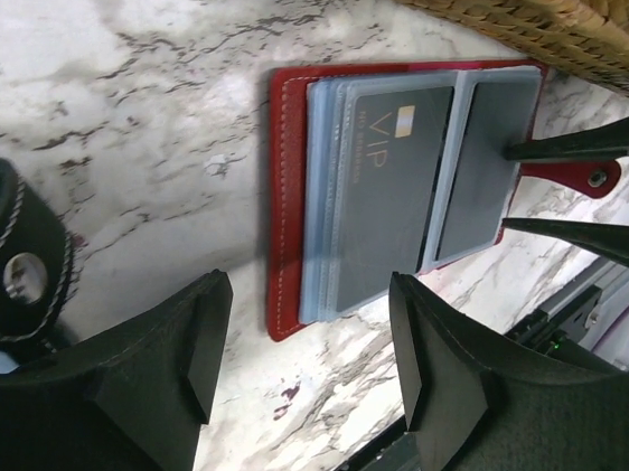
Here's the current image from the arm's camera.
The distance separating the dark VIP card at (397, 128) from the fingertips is 0.06 m.
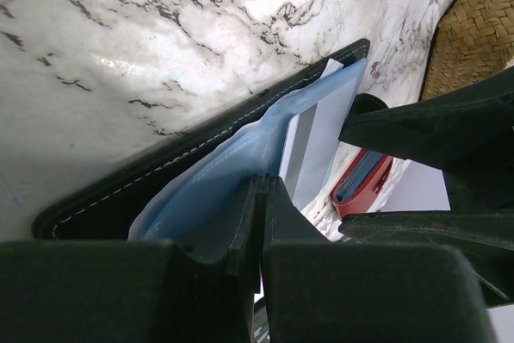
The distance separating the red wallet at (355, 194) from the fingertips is 0.16 m.
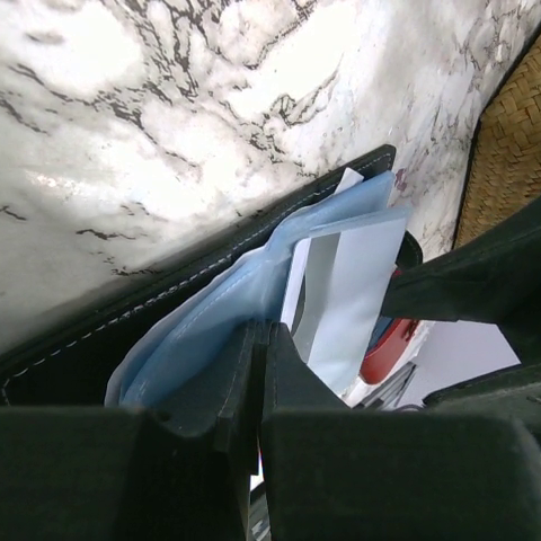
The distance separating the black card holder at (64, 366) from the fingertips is 0.07 m.
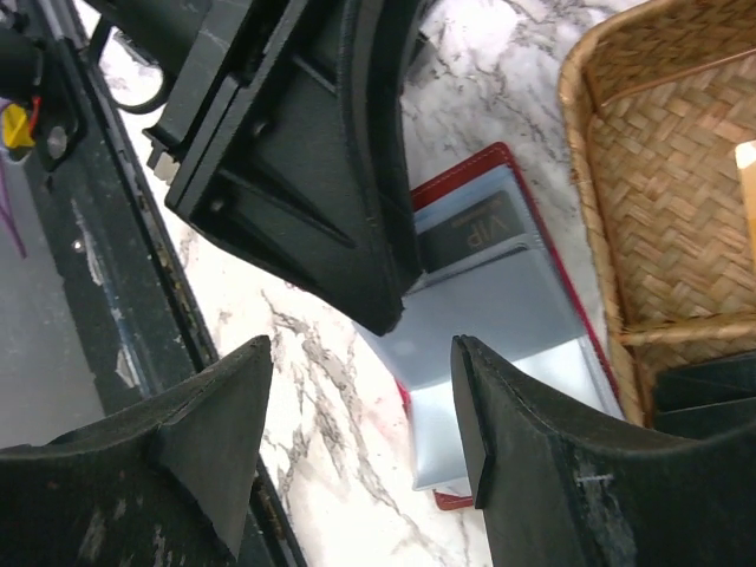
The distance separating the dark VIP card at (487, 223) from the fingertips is 0.10 m.
